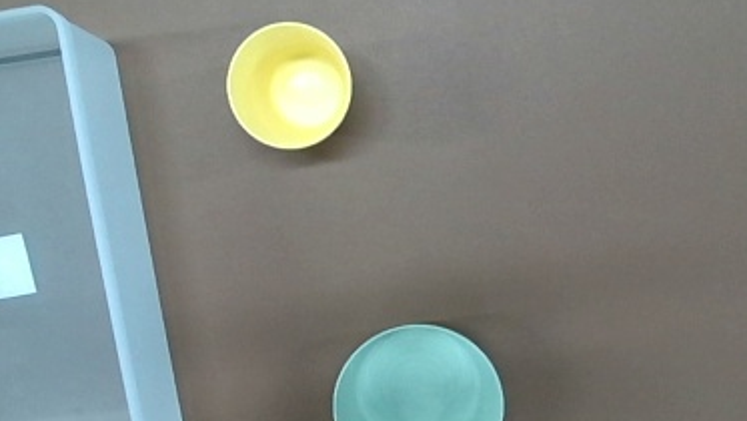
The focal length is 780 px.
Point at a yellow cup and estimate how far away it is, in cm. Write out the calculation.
Position in the image: (291, 73)
Opposite edges: (289, 23), (289, 149)
Span in pixels = 149 − 23 = 126 px
Real span ≈ 8.6 cm
Depth = focal length × real span ÷ span in pixels = 780 × 8.6 ÷ 126 = 53.2 cm
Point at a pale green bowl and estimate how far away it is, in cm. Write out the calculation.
Position in the image: (419, 391)
Opposite edges: (335, 405), (503, 405)
Span in pixels = 503 − 335 = 168 px
Real span ≈ 12.5 cm
Depth = focal length × real span ÷ span in pixels = 780 × 12.5 ÷ 168 = 58.0 cm
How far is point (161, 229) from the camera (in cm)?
57.6
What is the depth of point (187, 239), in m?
0.577
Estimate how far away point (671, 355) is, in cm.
58.1
